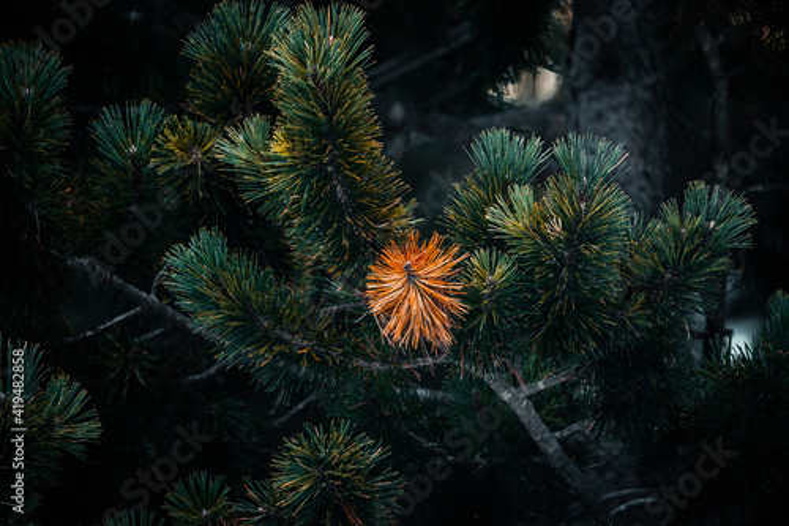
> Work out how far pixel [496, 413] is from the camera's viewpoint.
42.9 inches.
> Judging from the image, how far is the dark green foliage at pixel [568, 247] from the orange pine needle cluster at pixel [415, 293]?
Somewhere around 5.9 inches.
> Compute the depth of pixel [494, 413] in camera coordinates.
I'd say 42.8 inches.
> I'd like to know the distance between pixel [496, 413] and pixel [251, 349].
They're about 14.6 inches apart.
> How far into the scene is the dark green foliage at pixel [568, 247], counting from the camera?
Roughly 31.9 inches from the viewpoint.
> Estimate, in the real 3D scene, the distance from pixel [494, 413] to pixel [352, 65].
About 19.5 inches.
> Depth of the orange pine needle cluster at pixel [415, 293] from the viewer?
Somewhere near 31.0 inches.
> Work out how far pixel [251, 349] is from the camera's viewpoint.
I'd say 33.5 inches.
